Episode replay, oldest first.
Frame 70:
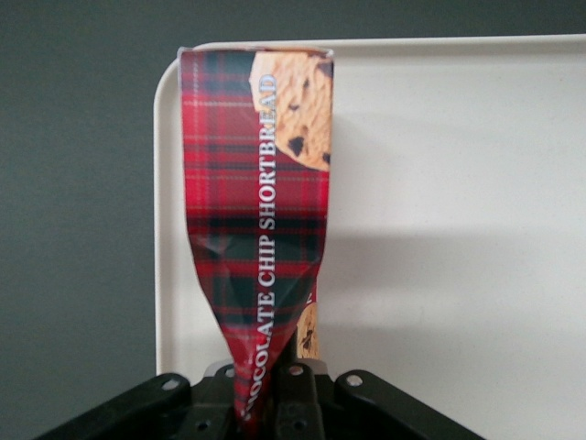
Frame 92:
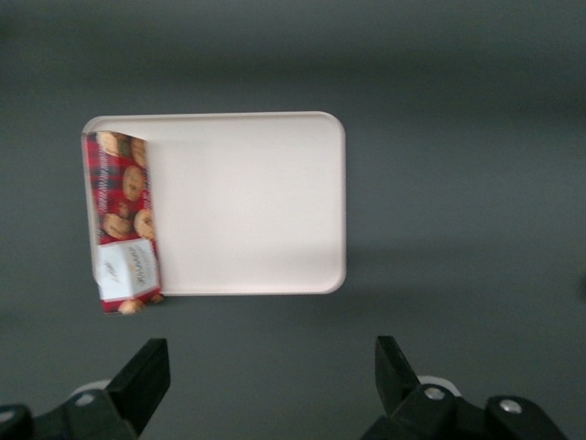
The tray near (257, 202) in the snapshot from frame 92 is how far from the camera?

46.4 cm

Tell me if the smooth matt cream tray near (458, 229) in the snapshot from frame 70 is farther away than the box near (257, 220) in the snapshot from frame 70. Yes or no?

yes

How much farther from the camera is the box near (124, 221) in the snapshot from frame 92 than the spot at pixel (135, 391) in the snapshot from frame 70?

30.6 cm

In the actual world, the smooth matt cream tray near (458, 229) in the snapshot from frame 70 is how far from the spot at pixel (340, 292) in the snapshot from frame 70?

7.8 cm

